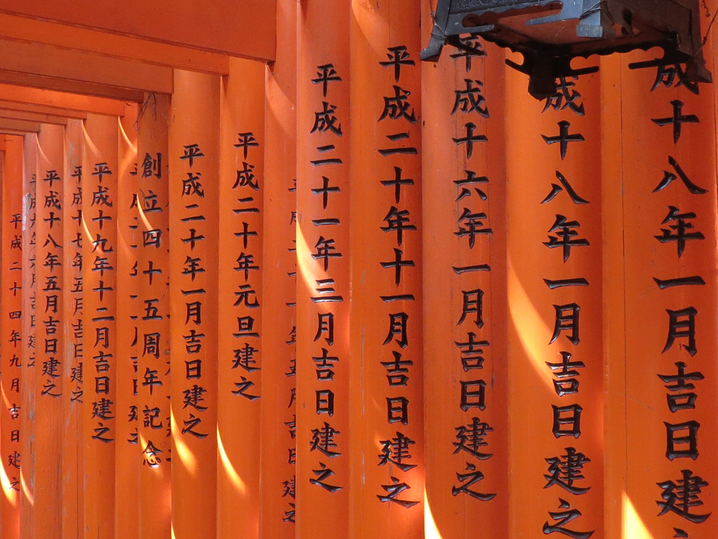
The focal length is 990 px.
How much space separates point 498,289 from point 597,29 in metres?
1.54

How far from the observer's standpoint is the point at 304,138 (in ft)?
13.6

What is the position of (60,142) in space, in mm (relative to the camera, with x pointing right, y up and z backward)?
(-2047, 874, -6789)

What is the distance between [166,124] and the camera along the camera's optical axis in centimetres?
564

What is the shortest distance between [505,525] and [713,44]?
5.68 feet

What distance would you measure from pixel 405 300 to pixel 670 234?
1132 mm

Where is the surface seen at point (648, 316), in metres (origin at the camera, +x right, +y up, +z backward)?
(0.84, -0.14, -2.86)

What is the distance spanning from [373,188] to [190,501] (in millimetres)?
2245

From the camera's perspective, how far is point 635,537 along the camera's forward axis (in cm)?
286

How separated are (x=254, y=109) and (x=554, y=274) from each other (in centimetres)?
226

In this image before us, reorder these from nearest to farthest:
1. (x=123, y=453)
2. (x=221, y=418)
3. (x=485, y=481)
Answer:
(x=485, y=481) < (x=221, y=418) < (x=123, y=453)

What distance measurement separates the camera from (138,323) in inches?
225

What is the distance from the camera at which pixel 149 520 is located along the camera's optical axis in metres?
5.43

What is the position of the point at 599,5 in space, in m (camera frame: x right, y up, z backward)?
(0.49, 0.54, -1.99)

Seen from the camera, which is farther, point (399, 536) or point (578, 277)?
point (399, 536)

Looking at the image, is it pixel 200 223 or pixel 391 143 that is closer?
pixel 391 143

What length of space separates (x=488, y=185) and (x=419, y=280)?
1.59 feet

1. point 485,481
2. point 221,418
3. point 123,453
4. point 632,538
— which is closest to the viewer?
point 632,538

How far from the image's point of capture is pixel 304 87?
417 centimetres

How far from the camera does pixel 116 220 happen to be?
599cm

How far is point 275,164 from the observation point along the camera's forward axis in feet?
15.0

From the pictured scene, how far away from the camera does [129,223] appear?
5820 mm

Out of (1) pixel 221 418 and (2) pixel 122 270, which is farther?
(2) pixel 122 270
